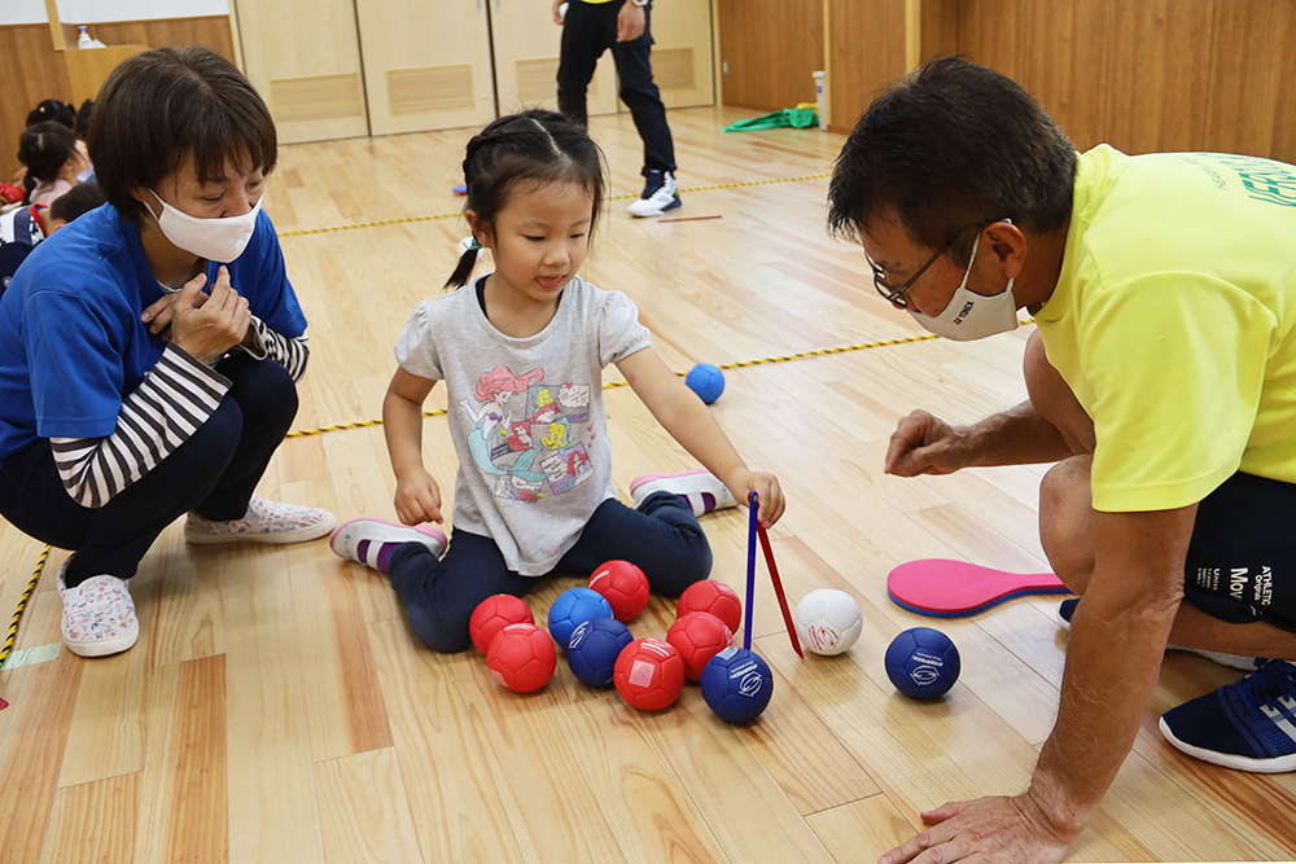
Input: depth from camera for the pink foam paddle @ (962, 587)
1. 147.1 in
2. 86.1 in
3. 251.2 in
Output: 2.
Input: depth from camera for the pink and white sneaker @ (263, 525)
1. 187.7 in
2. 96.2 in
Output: 2.
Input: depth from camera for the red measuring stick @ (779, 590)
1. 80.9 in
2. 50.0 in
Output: 1.
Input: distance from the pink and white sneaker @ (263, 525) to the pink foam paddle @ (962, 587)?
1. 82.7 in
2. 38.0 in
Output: 2.
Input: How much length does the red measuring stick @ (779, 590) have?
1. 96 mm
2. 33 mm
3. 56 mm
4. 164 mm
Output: 4.
